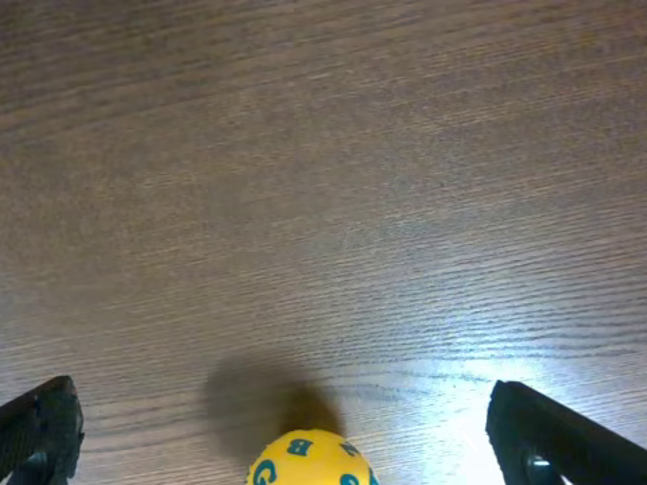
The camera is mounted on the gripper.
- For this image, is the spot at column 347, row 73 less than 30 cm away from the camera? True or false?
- True
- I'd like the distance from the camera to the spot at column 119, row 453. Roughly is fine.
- 0.23 m
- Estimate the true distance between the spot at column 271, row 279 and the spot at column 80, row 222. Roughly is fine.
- 0.10 m
